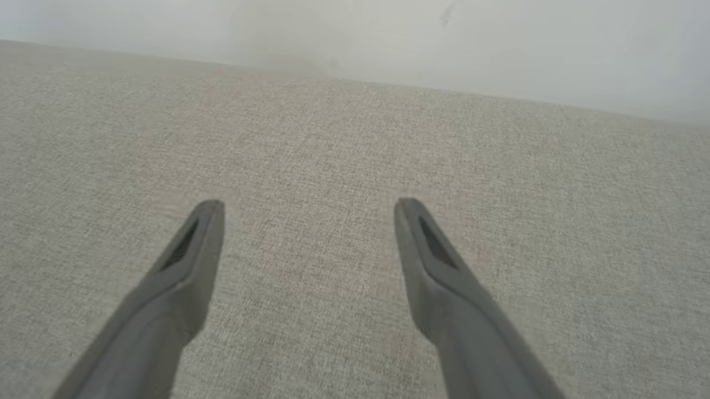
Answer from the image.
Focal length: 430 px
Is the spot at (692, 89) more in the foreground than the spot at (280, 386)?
No.
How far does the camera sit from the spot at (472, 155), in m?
0.24 meters.
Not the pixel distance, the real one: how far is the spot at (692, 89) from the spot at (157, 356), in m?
0.49 meters.
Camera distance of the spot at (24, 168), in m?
0.22 meters.
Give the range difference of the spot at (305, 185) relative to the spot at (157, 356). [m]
0.15 meters.
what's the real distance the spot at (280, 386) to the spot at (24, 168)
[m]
0.19 meters.
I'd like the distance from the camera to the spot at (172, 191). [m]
0.21 meters.
